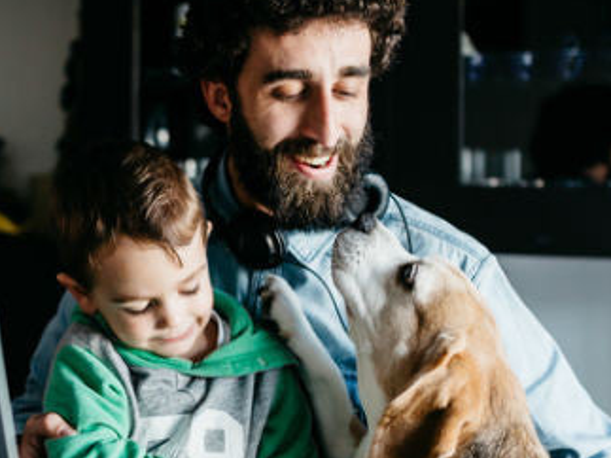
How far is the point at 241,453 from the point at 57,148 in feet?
5.18

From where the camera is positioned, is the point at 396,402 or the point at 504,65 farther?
the point at 504,65

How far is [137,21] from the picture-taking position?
2.48 metres

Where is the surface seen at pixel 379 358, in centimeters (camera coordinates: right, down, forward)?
(9, 15, 138)

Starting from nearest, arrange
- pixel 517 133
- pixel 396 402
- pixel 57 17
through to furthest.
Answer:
pixel 396 402
pixel 517 133
pixel 57 17

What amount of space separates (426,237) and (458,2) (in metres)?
0.85

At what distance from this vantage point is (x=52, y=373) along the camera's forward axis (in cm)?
140

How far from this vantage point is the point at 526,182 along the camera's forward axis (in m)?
2.26

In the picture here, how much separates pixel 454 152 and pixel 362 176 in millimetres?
698

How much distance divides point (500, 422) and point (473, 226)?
0.96m

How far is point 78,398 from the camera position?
53.0 inches

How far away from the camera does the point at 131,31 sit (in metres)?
2.48

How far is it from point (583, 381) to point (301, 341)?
49.2 inches

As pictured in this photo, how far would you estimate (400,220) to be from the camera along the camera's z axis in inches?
61.6

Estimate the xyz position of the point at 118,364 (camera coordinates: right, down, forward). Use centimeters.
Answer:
(-23, 17, 139)

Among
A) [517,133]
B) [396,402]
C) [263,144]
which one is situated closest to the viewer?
[396,402]

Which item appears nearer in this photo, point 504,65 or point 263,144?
point 263,144

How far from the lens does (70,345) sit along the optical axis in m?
1.41

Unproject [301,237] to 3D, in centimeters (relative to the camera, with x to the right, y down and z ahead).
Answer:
(-1, 1, 155)

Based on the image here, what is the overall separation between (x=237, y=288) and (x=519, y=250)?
33.7 inches

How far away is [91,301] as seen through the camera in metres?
1.42

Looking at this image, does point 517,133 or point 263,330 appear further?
point 517,133

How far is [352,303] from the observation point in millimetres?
1423
